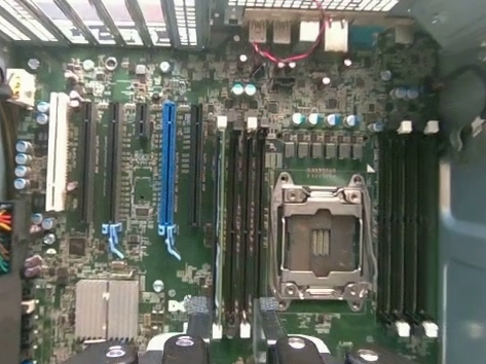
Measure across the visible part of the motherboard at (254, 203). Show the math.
Real span ~ 30.7 cm
Edge pixels: (33, 215), (434, 195)
Span in pixels = sqrt((434 - 33)**2 + (215 - 195)**2) = 401 px
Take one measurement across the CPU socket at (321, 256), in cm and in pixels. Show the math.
Real span ~ 8.5 cm
Edge pixels: (320, 299), (323, 186)
Span in pixels = sqrt((323 - 320)**2 + (299 - 186)**2) = 113 px
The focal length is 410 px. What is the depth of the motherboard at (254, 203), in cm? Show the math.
Depth = focal length * real span / span in pixels = 410 * 30.7 / 401 = 31.4 cm
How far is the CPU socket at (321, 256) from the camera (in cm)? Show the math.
Depth = focal length * real span / span in pixels = 410 * 8.5 / 113 = 30.8 cm
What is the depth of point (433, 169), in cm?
31.5
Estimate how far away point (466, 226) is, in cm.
28.4
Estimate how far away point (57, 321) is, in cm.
30.3
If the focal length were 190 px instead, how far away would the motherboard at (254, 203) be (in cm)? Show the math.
Depth = focal length * real span / span in pixels = 190 * 30.7 / 401 = 14.5 cm
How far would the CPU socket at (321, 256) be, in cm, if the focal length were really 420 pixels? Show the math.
Depth = focal length * real span / span in pixels = 420 * 8.5 / 113 = 31.6 cm
